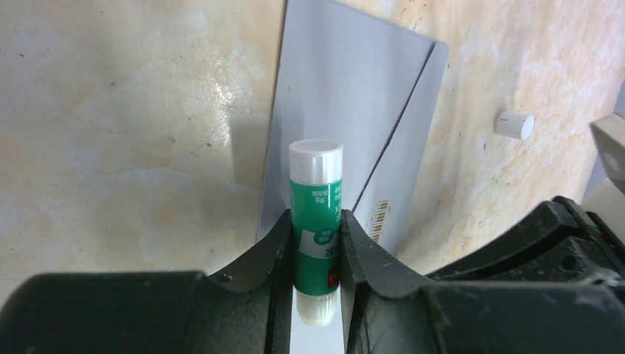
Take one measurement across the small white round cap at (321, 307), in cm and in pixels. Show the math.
Actual span: about 1.7 cm
Endpoints: (297, 309), (336, 307)
Span in the image = sqrt((336 - 297)^2 + (309 - 307)^2) = 39 px
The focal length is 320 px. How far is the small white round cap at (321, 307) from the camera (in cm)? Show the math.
Distance = focal length * actual span / span in the image = 320 * 1.7 / 39 = 13.9 cm
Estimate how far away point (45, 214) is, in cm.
9.6
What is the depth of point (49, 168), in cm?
9.3
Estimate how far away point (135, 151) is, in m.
0.105
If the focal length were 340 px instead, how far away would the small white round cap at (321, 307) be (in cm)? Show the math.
Distance = focal length * actual span / span in the image = 340 * 1.7 / 39 = 14.8 cm
